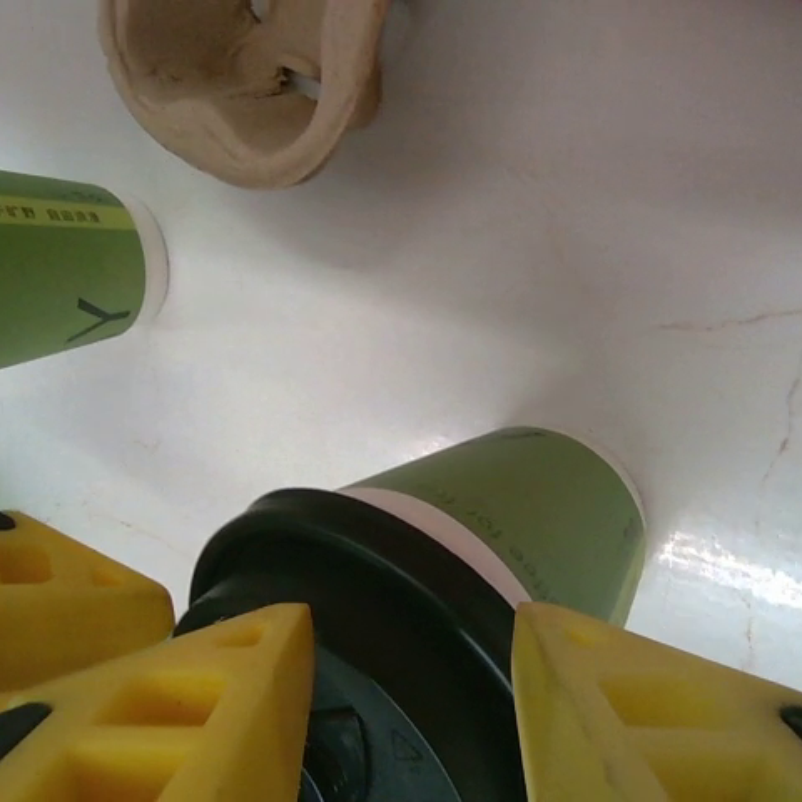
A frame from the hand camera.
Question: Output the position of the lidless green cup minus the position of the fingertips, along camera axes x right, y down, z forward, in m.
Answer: (-0.133, -0.077, 0.132)

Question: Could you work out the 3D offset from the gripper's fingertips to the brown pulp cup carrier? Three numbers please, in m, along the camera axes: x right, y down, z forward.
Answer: (-0.056, -0.145, 0.135)

